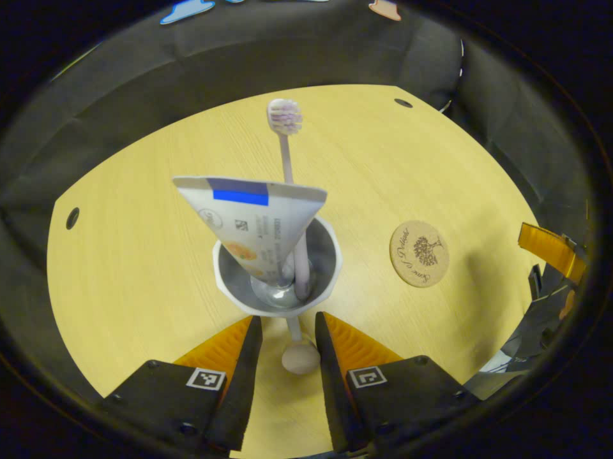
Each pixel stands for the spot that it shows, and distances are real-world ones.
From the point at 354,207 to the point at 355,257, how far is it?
0.231 ft

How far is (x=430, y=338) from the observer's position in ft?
0.591

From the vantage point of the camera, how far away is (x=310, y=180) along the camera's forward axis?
0.850ft

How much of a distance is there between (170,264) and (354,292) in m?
0.210

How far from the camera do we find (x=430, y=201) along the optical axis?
26.3 centimetres

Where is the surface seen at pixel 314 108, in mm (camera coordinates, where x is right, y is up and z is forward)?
(24, 277, 344)

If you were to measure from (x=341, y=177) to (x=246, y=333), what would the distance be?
0.767ft

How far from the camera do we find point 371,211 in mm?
246

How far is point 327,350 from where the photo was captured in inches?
3.93

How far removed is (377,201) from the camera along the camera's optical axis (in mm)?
253

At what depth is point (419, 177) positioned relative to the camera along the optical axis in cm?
28.2

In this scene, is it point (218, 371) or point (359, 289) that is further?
point (359, 289)

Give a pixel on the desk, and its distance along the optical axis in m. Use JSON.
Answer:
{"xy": [133, 268], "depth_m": 0.187}

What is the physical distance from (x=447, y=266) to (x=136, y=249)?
41.2 cm

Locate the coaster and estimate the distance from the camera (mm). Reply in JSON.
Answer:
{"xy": [419, 252], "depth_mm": 226}

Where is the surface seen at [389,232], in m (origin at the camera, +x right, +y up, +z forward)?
(0.102, -0.003, 0.236)

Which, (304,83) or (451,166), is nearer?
(451,166)

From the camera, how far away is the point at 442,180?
0.942 feet

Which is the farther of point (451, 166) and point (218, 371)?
point (451, 166)
